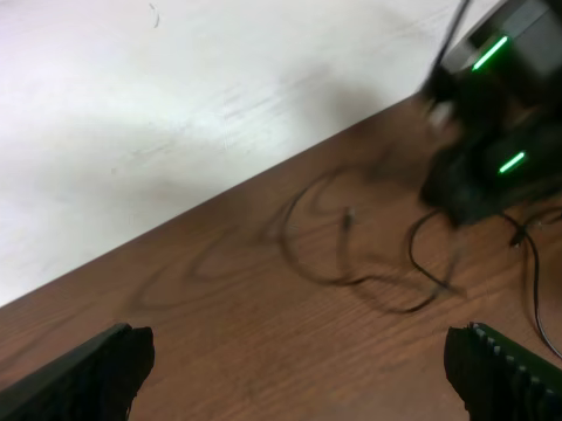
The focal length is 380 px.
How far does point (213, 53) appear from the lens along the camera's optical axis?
425 millimetres

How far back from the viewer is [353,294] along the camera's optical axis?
0.513 metres

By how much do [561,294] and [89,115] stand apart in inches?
24.17

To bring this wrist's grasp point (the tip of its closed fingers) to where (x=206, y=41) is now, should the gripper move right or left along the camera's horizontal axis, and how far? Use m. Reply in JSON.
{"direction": "left", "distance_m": 0.083}

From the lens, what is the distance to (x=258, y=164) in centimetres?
61.1

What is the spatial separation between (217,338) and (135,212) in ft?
0.698

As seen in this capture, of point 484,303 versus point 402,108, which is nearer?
point 484,303

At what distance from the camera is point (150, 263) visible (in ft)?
1.865

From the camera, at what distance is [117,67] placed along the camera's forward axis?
38.4 centimetres

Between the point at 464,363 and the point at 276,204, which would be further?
the point at 276,204

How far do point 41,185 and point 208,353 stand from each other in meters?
0.283

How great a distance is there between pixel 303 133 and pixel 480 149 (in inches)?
13.99

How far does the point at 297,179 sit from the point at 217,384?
0.320 m

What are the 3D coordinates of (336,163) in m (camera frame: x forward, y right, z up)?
(0.626, 0.093, 0.079)

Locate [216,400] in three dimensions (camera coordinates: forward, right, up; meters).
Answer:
(0.466, -0.079, -0.232)

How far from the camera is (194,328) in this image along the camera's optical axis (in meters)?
0.514

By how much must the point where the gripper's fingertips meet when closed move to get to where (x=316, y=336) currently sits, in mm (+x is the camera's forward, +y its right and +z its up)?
(396, 43, -129)

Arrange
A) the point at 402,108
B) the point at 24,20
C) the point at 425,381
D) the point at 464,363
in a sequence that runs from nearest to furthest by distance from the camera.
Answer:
1. the point at 464,363
2. the point at 24,20
3. the point at 425,381
4. the point at 402,108

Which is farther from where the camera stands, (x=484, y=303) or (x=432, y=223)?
(x=432, y=223)

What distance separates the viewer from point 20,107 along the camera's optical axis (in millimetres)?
367

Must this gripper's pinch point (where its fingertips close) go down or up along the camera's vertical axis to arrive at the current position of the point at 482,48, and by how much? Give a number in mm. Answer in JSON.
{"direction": "up", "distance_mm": 129}

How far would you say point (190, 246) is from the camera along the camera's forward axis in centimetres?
57.6

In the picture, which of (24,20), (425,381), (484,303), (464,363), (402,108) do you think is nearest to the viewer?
(464,363)

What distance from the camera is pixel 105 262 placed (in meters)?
0.577

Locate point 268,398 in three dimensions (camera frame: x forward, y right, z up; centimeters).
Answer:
(46.1, -1.4, -22.8)

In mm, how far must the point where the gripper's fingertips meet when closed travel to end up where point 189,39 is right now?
382

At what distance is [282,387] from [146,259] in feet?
0.887
